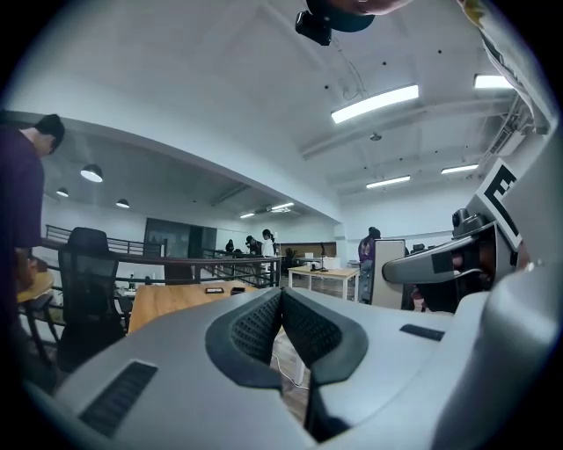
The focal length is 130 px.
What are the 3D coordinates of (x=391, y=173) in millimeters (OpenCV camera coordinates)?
(3865, -1765, 3716)

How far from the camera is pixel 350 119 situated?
7.390ft

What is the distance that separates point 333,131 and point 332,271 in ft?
10.264

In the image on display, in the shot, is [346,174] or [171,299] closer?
[171,299]

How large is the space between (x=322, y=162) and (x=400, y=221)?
3569mm

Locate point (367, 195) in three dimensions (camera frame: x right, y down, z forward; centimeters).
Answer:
(346.6, -114.6, 478.8)

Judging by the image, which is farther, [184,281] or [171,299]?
[184,281]

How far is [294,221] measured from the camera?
6640mm

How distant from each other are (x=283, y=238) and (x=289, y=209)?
1.568 m

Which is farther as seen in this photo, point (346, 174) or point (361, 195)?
point (361, 195)

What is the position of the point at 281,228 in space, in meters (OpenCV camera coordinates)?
(0.018, 0.225, 6.904)

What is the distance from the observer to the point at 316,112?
223.1 centimetres

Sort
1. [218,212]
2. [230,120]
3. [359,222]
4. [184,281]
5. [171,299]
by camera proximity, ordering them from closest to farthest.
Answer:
1. [171,299]
2. [184,281]
3. [230,120]
4. [359,222]
5. [218,212]

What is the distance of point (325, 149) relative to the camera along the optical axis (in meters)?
2.977

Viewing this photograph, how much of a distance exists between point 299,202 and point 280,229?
4007 mm

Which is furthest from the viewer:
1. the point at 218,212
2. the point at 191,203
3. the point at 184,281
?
the point at 218,212

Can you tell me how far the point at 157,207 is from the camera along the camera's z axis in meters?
4.485

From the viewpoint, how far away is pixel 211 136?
154.0cm

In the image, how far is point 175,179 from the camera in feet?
13.769

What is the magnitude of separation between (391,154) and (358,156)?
101.4cm

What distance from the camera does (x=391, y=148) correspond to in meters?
2.716

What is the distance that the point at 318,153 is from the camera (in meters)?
3.126

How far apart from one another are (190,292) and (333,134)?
12.780 ft
